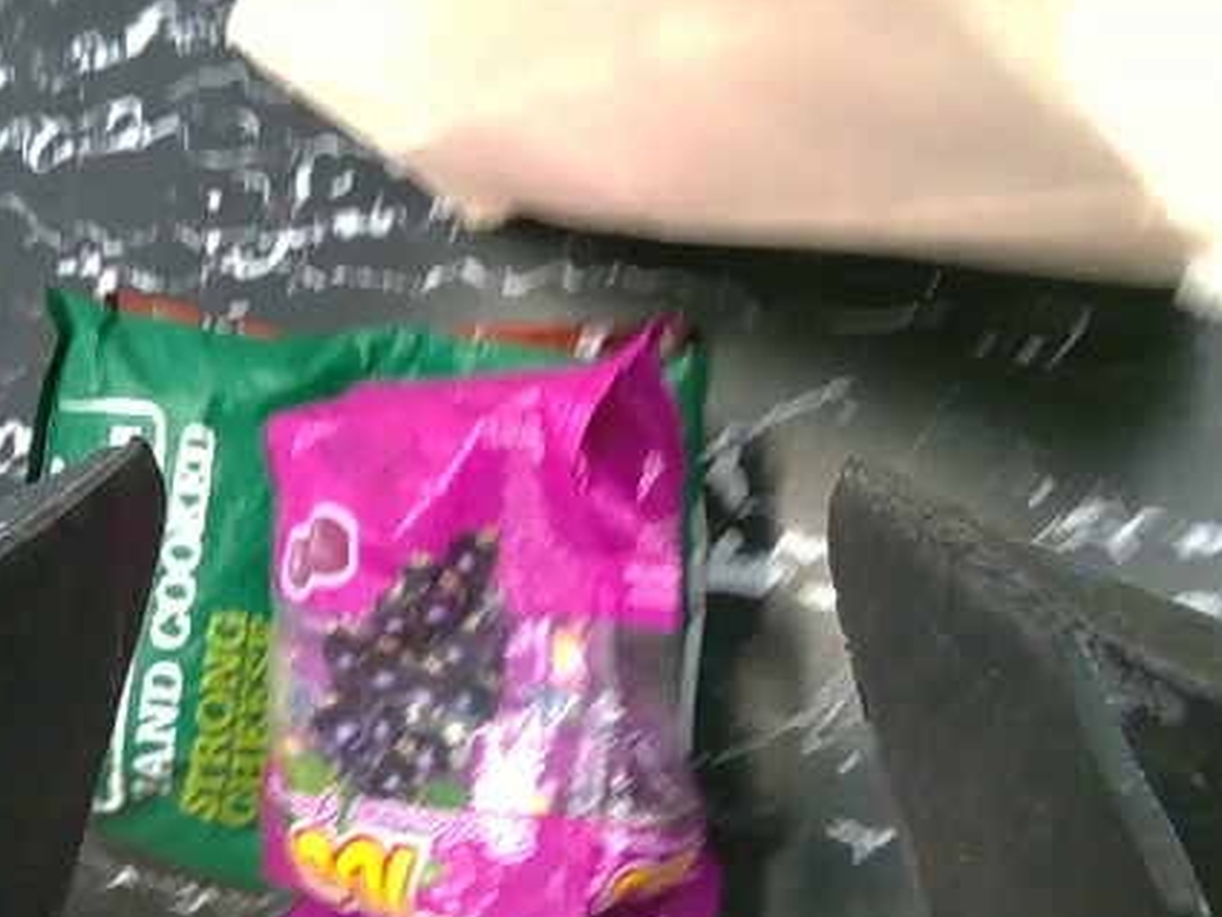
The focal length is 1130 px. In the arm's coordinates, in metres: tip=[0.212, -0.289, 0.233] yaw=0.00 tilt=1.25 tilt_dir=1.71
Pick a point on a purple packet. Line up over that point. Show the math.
Purple packet: pixel (482, 681)
Spot straight below the gripper: (788, 643)
Gap right in the picture: about -0.069 m
Gap up in the picture: about -0.014 m
Picture right, in the arm's axes = (cos(yaw), sin(yaw)) = (cos(0.00), sin(0.00)) = (1.000, 0.000)
Picture up, in the arm's axes = (-sin(yaw), cos(yaw)) = (0.000, 1.000)
Move = gap right * picture right + gap up * picture up = -0.069 * (1.000, 0.000) + (-0.014) * (0.000, 1.000) = (-0.069, -0.014) m
Target = tip + move = (0.212, -0.289) + (-0.069, -0.014) = (0.143, -0.303) m
Distance to move = sqrt((-0.069)^2 + (-0.014)^2) = 0.070 m
Lined up before moving (within 0.02 m)? 0.070 >= 0.02, so no
